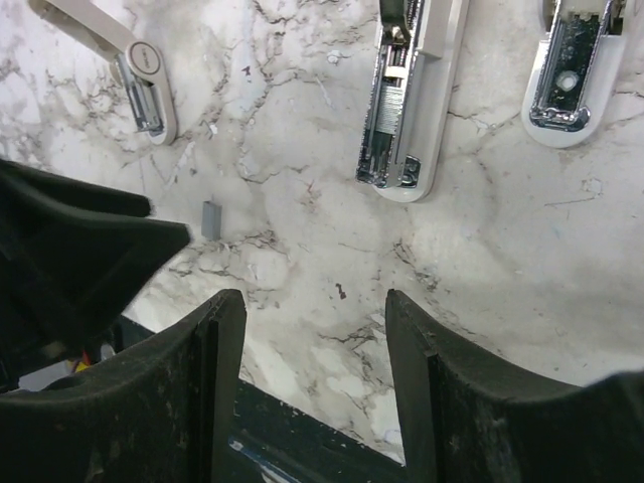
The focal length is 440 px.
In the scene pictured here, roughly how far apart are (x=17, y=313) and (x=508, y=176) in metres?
0.21

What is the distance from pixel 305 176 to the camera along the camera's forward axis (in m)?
0.24

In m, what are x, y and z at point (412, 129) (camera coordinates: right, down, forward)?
(0.037, -0.046, 0.178)

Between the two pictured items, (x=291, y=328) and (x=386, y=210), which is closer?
(x=386, y=210)

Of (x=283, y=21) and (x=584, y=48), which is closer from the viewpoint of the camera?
(x=584, y=48)

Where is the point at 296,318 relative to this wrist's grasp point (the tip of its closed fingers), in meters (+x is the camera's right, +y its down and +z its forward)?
(-0.013, 0.028, 0.121)

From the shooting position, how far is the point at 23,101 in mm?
449

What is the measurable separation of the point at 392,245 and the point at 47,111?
38.3 centimetres

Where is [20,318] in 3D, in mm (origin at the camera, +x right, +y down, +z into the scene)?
(-128, 33, 185)

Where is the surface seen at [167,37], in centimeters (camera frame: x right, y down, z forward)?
(-10.2, -13.5, 28.9)

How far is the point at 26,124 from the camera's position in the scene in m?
0.46

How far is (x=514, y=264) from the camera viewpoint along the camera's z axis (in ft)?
0.60

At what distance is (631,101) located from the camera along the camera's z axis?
147mm

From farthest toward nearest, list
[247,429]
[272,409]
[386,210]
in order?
[247,429]
[272,409]
[386,210]

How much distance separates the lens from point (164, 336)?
0.10 metres

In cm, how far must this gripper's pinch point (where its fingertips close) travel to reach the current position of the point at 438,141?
8.9

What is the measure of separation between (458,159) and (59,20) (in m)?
0.24

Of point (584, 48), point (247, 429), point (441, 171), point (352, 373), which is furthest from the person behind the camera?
point (247, 429)

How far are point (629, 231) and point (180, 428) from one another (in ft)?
0.53

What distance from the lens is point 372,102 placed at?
0.573 ft

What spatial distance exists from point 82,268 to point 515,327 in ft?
0.65

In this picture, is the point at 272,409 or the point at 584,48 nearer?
the point at 584,48

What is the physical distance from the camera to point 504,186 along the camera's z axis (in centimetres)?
17.8

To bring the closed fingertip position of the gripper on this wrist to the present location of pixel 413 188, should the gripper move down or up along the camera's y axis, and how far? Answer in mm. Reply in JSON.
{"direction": "up", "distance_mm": 43}

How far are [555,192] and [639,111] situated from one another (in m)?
0.04

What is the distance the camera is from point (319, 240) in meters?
0.24

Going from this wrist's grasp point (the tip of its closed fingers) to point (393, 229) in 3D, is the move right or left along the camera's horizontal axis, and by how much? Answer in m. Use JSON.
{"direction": "right", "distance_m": 0.038}
